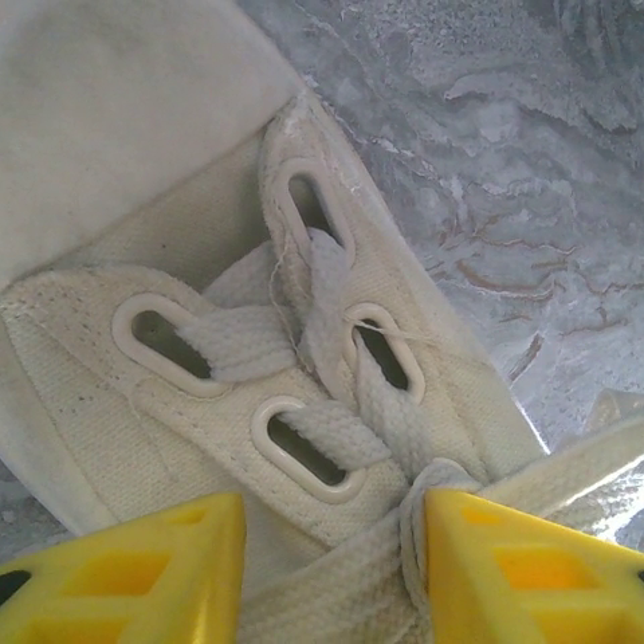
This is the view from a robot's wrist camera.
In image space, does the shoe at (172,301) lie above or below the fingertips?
above

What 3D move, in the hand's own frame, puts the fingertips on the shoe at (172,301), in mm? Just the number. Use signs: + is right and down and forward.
(-28, -36, 15)

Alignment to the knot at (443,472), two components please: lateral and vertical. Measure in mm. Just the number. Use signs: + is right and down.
(20, -6)

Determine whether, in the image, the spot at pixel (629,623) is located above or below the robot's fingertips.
below

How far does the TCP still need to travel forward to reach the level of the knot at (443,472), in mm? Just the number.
6

